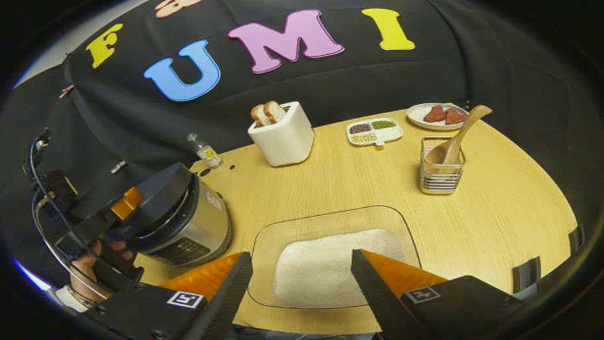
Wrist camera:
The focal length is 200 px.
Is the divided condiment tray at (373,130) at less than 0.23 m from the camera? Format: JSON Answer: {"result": false}
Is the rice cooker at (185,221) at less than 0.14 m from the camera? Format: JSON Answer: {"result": false}
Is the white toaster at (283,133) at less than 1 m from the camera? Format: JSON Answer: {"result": true}
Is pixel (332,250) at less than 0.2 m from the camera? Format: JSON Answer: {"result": false}
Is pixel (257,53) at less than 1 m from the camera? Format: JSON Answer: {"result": true}
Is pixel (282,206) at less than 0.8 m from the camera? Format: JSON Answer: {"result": true}
